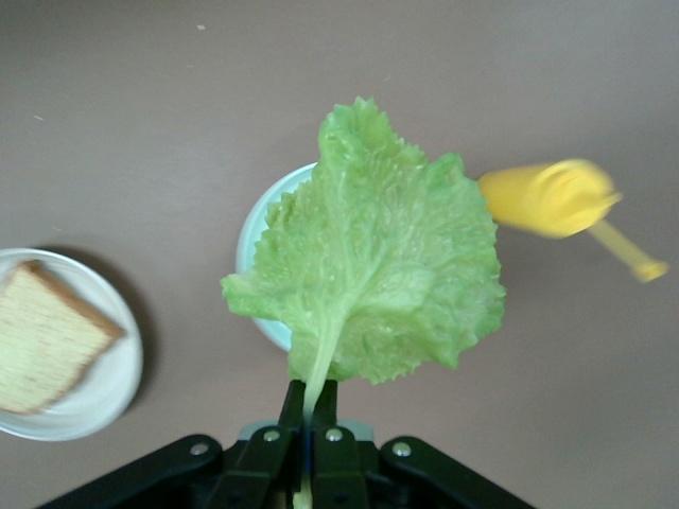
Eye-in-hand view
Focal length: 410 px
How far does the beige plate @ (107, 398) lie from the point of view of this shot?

Around 41.5 cm.

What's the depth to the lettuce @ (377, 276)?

Around 15.9 cm.

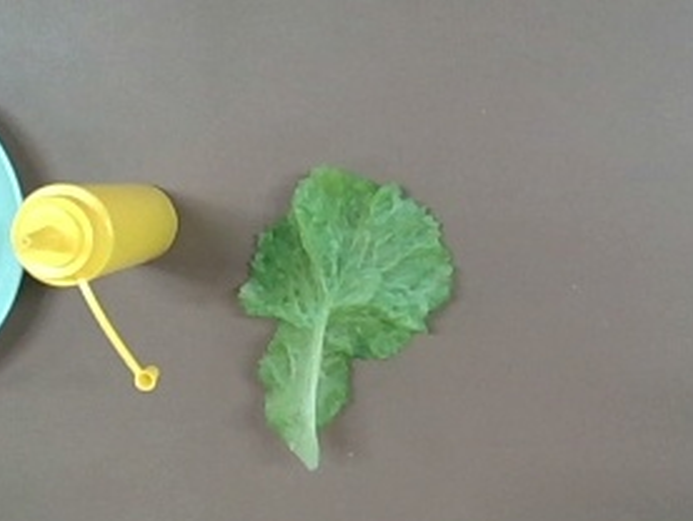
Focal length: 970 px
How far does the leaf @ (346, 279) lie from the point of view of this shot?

Around 57.1 cm.

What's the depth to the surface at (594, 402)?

Around 58.7 cm.

